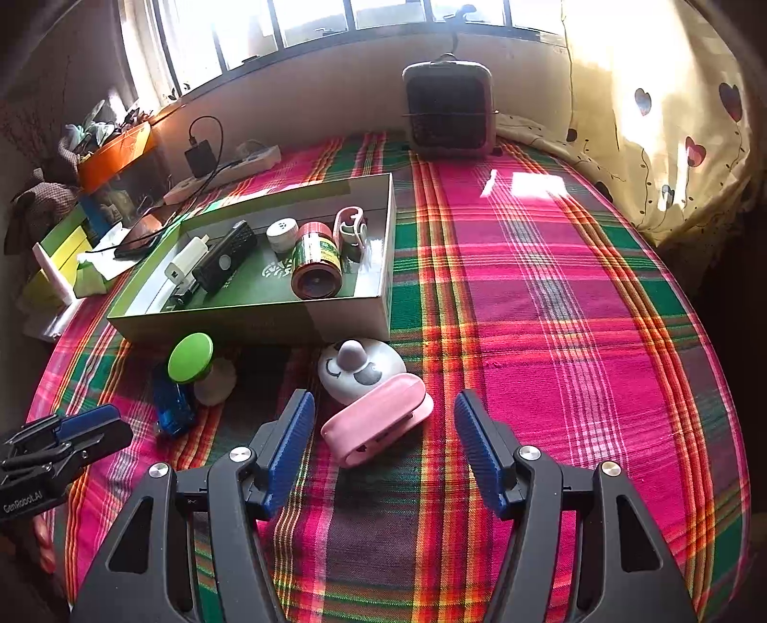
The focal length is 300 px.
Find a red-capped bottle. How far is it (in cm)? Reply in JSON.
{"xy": [316, 261], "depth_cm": 16.6}
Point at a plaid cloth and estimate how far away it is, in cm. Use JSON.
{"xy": [551, 312], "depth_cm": 15.7}
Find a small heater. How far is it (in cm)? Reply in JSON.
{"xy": [448, 112], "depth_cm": 28.3}
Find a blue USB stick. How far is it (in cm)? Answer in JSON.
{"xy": [173, 400], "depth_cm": 14.1}
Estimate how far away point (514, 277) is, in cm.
18.0
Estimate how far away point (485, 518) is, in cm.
9.6
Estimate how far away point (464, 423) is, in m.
0.100
